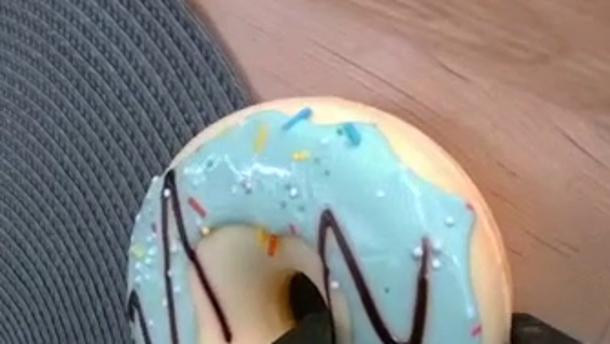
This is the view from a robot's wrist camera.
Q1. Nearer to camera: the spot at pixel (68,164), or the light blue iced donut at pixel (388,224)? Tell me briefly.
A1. That would be the light blue iced donut at pixel (388,224).

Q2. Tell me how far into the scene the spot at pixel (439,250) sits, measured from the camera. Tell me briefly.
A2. I'd say 3.6 inches.

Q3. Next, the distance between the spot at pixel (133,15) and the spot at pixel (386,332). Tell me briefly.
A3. It comes to 4.7 inches.

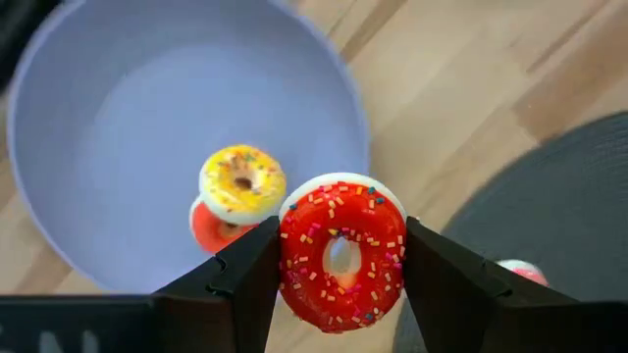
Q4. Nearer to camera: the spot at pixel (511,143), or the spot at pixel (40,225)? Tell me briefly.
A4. That would be the spot at pixel (40,225).

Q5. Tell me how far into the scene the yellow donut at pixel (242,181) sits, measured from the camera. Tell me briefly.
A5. I'd say 6.9 inches.

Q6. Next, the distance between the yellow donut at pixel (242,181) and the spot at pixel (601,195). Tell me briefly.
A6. It comes to 9.7 inches.

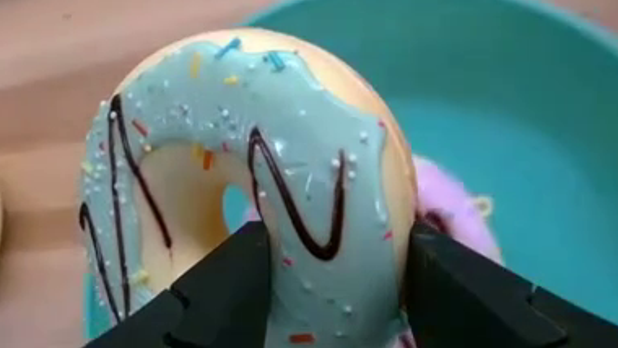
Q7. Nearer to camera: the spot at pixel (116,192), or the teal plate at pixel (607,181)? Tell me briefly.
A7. That would be the spot at pixel (116,192).

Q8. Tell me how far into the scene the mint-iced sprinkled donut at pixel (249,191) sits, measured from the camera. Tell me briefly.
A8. I'd say 4.1 inches.

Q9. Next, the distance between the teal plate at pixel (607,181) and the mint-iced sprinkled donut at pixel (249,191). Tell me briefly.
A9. It comes to 4.5 inches.

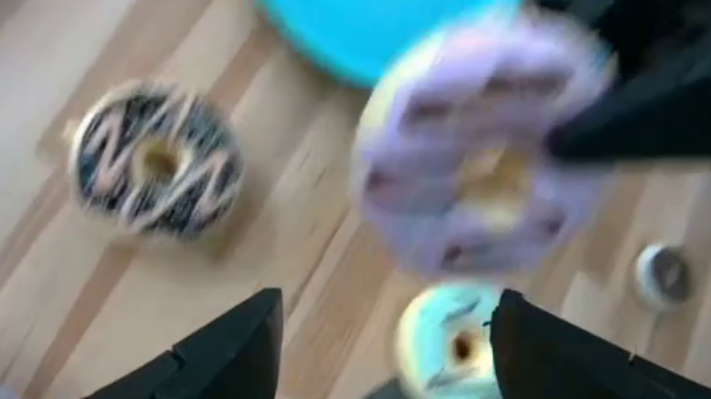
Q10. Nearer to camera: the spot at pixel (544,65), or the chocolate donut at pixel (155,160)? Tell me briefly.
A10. That would be the spot at pixel (544,65).

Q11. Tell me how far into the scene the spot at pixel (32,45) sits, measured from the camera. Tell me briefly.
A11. I'd say 9.9 inches.

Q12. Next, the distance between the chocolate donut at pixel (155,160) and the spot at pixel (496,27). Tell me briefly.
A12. It comes to 7.1 inches.

